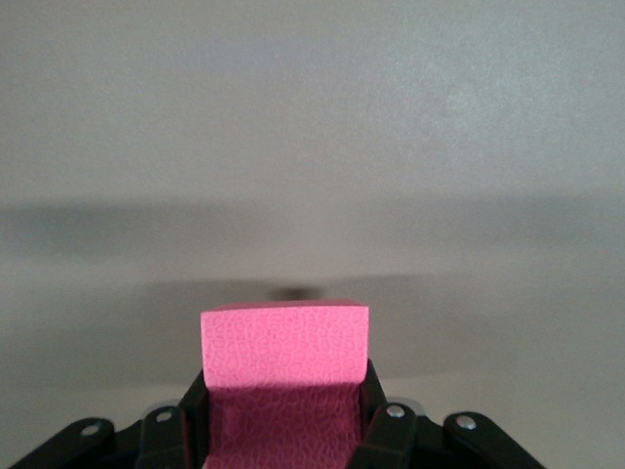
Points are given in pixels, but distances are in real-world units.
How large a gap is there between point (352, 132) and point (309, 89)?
0.032 metres

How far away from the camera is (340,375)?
13.3 centimetres

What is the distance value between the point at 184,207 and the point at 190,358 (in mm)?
92

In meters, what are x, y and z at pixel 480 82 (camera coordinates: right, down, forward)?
(0.090, -0.084, 0.204)

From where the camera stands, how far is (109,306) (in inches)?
8.67

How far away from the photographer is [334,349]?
133mm

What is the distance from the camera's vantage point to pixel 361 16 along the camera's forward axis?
195mm

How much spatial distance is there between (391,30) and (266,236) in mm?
129

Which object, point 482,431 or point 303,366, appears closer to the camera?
point 482,431

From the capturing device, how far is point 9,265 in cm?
21.3

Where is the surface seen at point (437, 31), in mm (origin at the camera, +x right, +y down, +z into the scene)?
(64, -108, 198)

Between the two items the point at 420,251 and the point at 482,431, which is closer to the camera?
the point at 482,431

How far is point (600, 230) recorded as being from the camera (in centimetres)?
22.5

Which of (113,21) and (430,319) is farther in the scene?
(430,319)

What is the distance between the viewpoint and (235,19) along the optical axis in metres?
0.192

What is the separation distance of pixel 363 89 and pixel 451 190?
0.075m

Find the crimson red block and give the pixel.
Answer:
[285, 344]

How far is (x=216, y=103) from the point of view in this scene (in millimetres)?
200
